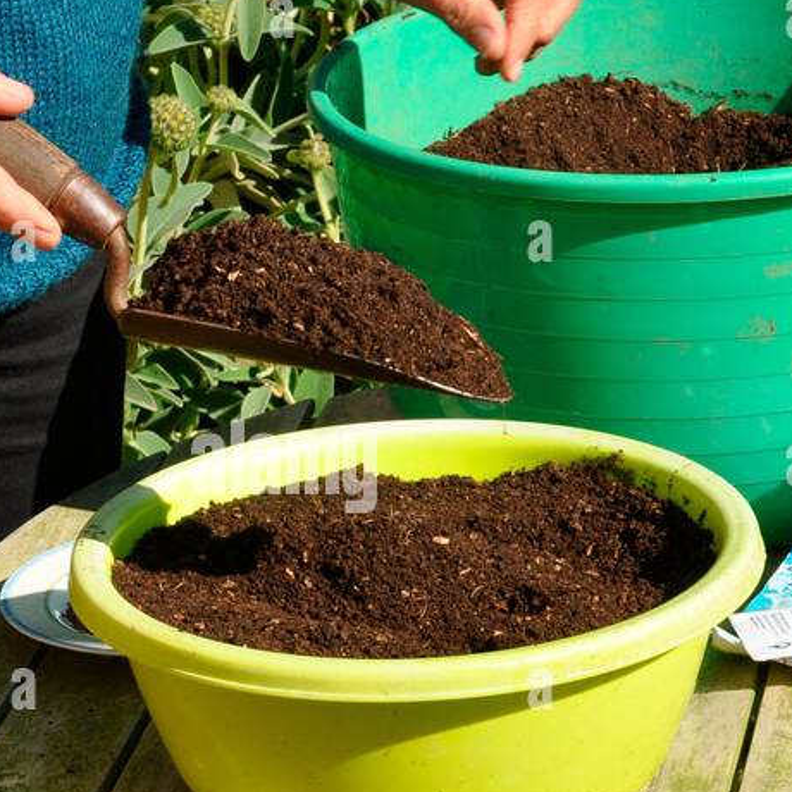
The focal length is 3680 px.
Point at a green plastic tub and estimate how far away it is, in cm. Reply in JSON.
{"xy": [741, 262], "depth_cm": 194.4}
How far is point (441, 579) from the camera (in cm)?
184.0
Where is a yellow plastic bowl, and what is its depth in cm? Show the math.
Pixel: (415, 710)
Edges: (133, 668), (696, 662)
Apparent size = √((696 - 133)² + (668 - 662)²) = 563 px
Physical size ≈ 27.2 cm
Distance = focal length × physical size / apparent size = 3680 × 27.2 / 563 = 177.8 cm
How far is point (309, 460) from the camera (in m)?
1.990
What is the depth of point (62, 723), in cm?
196.3
